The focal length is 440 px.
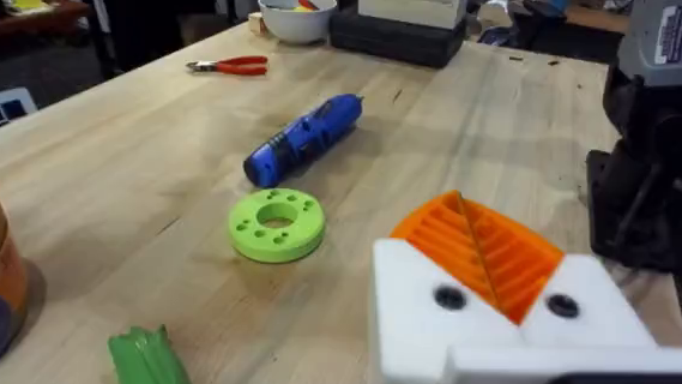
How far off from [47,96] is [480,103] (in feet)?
9.311

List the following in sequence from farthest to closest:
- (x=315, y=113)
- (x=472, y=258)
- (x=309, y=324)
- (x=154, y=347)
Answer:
1. (x=315, y=113)
2. (x=309, y=324)
3. (x=154, y=347)
4. (x=472, y=258)

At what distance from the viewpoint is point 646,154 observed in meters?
0.389

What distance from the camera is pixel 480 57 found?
2.774 ft

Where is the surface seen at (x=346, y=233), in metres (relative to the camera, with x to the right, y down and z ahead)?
(0.006, 0.040, 0.425)

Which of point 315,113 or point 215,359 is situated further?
point 315,113

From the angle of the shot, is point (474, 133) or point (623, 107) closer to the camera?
point (623, 107)

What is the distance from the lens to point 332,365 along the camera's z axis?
0.312 meters

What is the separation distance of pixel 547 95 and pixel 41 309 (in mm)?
719

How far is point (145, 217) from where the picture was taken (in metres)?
0.435

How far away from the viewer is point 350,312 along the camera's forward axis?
0.349 meters

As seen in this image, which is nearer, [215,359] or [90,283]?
[215,359]

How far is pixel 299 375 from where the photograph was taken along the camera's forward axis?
30.5 cm

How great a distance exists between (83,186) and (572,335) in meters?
0.496

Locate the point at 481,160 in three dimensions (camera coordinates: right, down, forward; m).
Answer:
(0.176, -0.040, 0.541)

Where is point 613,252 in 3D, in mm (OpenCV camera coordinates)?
(257, 57, 405)

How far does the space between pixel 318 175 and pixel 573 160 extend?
1.074 feet

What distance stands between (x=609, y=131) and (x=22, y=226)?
0.721 m

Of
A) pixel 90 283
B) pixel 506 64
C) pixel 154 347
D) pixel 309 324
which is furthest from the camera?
pixel 506 64

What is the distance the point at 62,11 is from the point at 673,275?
1.647 metres

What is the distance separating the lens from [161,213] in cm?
44.0

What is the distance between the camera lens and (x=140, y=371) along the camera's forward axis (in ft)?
0.890

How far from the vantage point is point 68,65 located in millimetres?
3054
